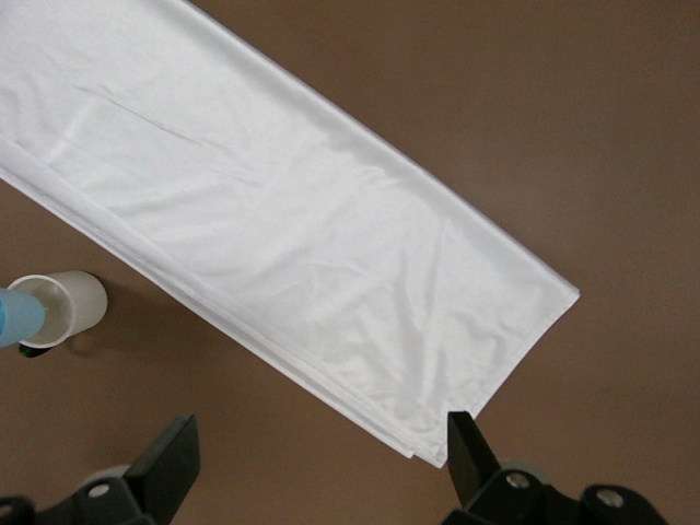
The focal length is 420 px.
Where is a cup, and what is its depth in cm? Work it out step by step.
Position in the image: (19, 313)
Opposite edges: (22, 292), (22, 339)
Size in the image = 339 - 292 = 47 px
Physical size: about 5.5 cm
Depth = focal length * physical size / size in the image = 420 * 5.5 / 47 = 49.1 cm
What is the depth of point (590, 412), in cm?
64.4
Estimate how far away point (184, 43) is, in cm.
58.7
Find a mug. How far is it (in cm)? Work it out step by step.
Position in the image: (76, 306)
Opposite edges: (54, 273), (67, 338)
Size in the image = sqrt((67 - 54)^2 + (338 - 273)^2) = 66 px
Physical size: about 8.5 cm
Depth = focal length * physical size / size in the image = 420 * 8.5 / 66 = 54.1 cm
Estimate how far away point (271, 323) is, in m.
0.626
